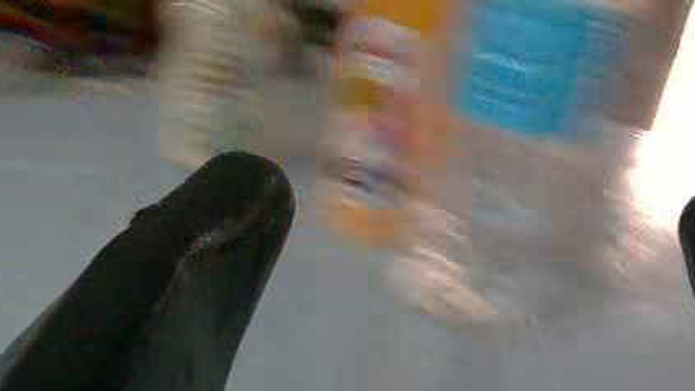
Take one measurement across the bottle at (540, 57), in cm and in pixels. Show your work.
Real size ~ 5.9 cm
Opposite edges: (463, 39), (612, 75)
Apparent size = sqrt((612 - 463)**2 + (75 - 39)**2) = 153 px
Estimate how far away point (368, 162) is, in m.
0.322
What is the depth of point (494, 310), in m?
0.280
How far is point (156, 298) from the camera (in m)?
0.064
